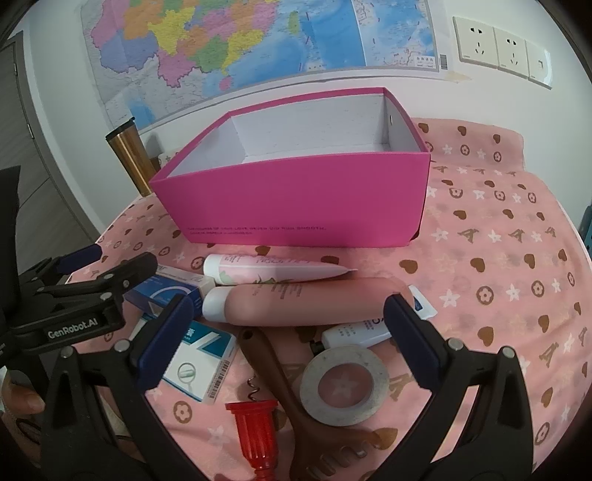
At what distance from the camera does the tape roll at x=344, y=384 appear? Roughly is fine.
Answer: 13 centimeters.
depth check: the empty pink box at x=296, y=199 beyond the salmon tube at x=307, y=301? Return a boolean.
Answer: True
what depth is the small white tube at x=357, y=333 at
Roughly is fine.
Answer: 14 centimeters.
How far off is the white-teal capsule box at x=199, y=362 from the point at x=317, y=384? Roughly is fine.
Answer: 9 centimeters.
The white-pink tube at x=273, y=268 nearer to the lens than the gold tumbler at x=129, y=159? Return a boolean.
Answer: True
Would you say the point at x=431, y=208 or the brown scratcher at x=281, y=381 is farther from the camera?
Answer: The point at x=431, y=208.
